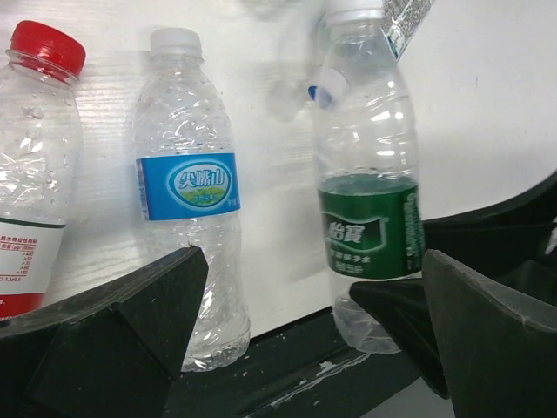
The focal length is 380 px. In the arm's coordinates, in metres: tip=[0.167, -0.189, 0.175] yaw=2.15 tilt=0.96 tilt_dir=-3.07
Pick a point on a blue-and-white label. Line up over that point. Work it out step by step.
Blue-and-white label: at (190, 189)
Going straight down, the gripper lands at: (218, 225)
Offset right in the picture ~ -0.017 m
Offset up in the picture ~ 0.023 m
Picture right, in the arm's axes = (cos(yaw), sin(yaw)) = (cos(2.15), sin(2.15)) = (-0.547, 0.837)
Picture up, in the arm's axes = (-sin(yaw), cos(yaw)) = (-0.837, -0.547)
Move = offset right * picture right + offset up * picture up = -0.017 * (-0.547, 0.837) + 0.023 * (-0.837, -0.547) = (-0.010, -0.027) m
Target = tip + move = (0.167, -0.189) + (-0.010, -0.027) = (0.157, -0.216) m
Distance to move = sqrt((-0.010)**2 + (-0.027)**2) = 0.029 m
Already lined up (within 0.02 m)? 0.029 >= 0.02, so no
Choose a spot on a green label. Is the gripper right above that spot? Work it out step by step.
Green label: at (374, 235)
Going straight down, the gripper lands at: (218, 225)
Offset right in the picture ~ 0.071 m
Offset up in the picture ~ -0.003 m
Picture right, in the arm's axes = (cos(yaw), sin(yaw)) = (cos(2.15), sin(2.15)) = (-0.547, 0.837)
Picture up, in the arm's axes = (-sin(yaw), cos(yaw)) = (-0.837, -0.547)
Move = offset right * picture right + offset up * picture up = 0.071 * (-0.547, 0.837) + (-0.003) * (-0.837, -0.547) = (-0.036, 0.061) m
Target = tip + move = (0.167, -0.189) + (-0.036, 0.061) = (0.131, -0.128) m
Distance to move = sqrt((-0.036)**2 + 0.061**2) = 0.071 m
Lined up (within 0.02 m)? 0.071 >= 0.02, so no
